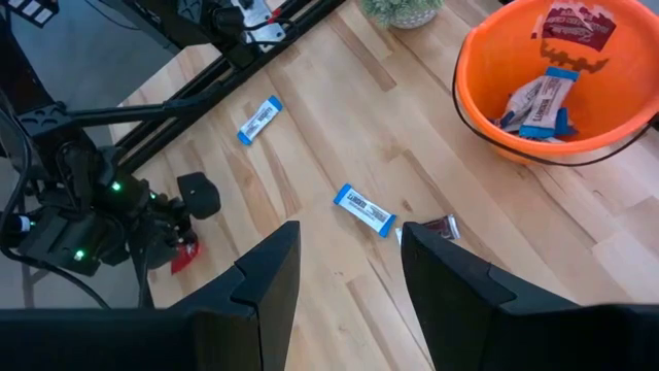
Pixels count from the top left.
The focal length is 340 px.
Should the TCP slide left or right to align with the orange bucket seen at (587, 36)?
right
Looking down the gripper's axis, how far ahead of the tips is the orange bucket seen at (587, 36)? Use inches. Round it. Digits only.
11
